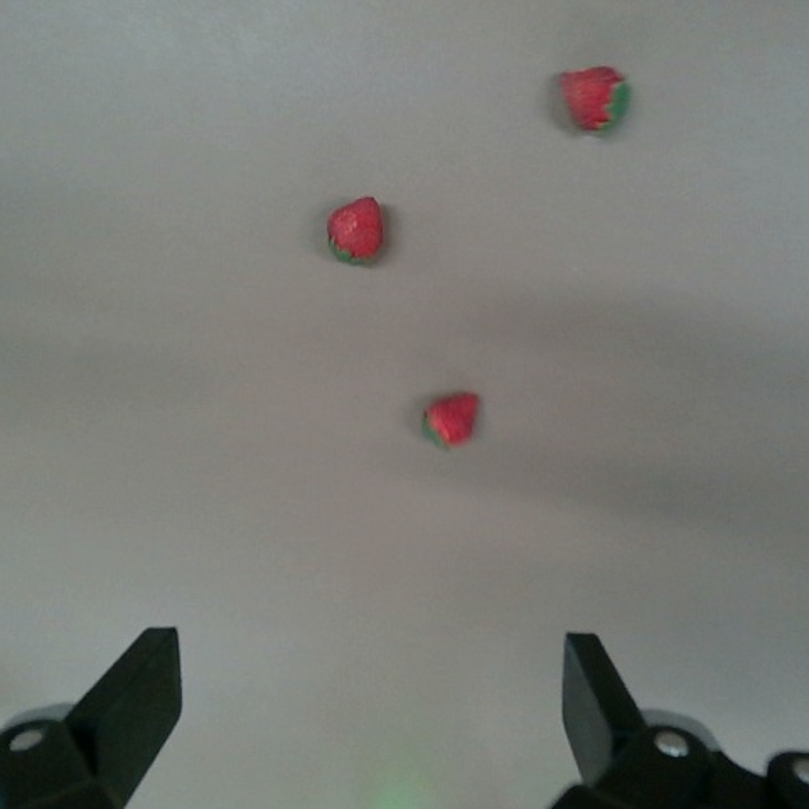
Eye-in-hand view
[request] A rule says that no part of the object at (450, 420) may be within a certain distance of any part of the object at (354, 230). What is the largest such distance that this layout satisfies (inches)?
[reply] 3.8 in.
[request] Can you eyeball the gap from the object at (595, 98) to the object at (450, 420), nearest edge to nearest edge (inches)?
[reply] 6.4 in.
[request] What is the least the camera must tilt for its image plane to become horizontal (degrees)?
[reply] 22 degrees.
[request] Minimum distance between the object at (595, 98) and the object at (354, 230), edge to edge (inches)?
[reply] 4.4 in.
